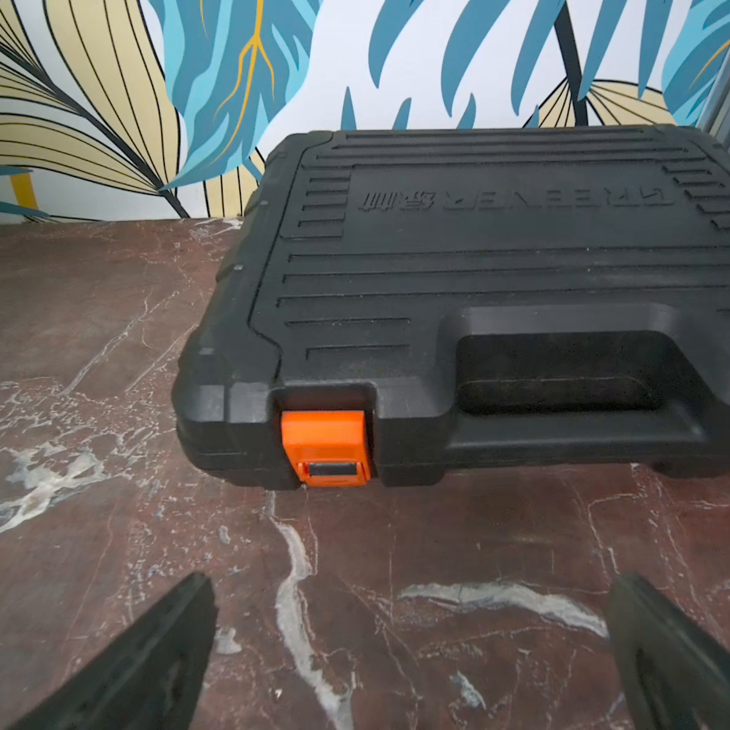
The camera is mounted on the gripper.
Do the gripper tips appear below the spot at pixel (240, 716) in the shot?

No.

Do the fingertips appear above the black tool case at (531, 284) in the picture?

No.

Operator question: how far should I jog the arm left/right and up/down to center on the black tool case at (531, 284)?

Right 6.3 centimetres, then up 2.4 centimetres.

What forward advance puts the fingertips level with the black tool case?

14.8 centimetres.

